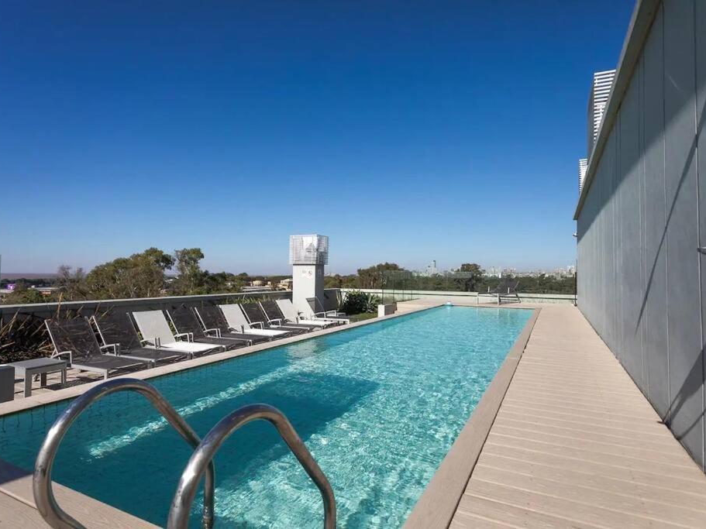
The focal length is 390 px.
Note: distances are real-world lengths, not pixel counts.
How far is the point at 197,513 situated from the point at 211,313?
634 centimetres

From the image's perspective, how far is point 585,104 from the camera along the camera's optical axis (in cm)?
1242

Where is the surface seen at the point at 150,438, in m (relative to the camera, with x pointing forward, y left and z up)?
(3.84, 2.02, -1.74)

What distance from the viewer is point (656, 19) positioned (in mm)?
3771

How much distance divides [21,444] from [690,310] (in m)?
5.56

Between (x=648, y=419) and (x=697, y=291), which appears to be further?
(x=648, y=419)

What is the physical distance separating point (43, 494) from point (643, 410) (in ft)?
15.2

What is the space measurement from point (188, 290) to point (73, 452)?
1527cm

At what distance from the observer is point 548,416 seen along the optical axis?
366 cm

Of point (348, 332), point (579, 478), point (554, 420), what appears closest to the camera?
point (579, 478)

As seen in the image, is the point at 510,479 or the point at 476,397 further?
the point at 476,397

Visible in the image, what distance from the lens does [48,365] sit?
4.65m

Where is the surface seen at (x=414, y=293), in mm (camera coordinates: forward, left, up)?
(21902, -3373, -1627)

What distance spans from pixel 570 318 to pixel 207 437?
43.2ft

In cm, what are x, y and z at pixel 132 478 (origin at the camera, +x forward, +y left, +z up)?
(318, 182, -177)

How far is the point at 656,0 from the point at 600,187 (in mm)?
4974

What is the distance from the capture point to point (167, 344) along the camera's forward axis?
7160mm

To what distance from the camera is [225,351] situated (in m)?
7.32

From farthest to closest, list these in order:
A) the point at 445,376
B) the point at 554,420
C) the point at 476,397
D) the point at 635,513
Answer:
the point at 445,376 → the point at 476,397 → the point at 554,420 → the point at 635,513

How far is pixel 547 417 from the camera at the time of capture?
362 centimetres

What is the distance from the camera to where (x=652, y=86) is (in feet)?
12.7

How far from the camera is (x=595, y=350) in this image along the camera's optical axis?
22.9 ft

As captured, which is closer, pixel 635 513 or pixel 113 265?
pixel 635 513
